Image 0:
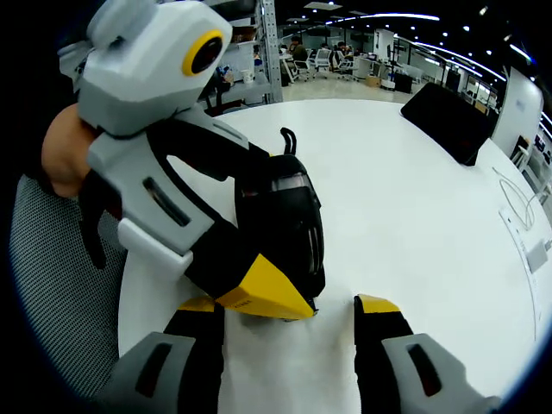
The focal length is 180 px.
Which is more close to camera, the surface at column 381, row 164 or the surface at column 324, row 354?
The surface at column 324, row 354
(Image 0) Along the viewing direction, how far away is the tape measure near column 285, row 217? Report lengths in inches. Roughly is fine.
3 inches
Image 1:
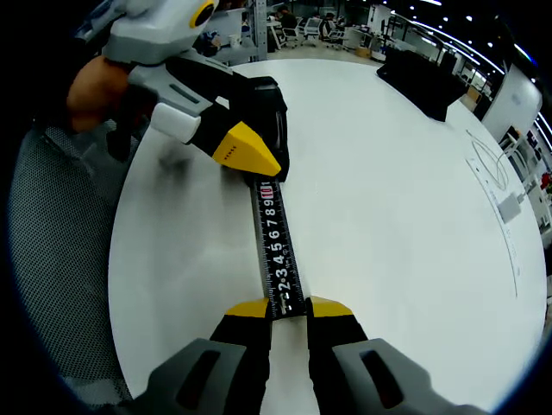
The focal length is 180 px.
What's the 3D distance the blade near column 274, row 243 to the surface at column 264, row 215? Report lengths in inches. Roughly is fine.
1 inch
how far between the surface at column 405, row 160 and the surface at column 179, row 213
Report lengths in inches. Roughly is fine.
11 inches
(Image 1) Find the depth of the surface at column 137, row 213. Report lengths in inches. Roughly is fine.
6 inches
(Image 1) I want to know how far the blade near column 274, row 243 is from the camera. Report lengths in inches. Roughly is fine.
5 inches
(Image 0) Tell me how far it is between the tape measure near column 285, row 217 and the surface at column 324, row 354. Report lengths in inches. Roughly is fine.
4 inches
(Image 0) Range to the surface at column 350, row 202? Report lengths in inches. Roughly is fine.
7 inches
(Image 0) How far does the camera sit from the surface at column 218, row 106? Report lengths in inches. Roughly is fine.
30 inches
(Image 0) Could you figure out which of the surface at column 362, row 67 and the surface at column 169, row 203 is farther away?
The surface at column 362, row 67
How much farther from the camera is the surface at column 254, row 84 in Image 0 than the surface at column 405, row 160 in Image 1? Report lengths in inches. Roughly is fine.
23 inches
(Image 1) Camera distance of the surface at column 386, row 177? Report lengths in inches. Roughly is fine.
7 inches
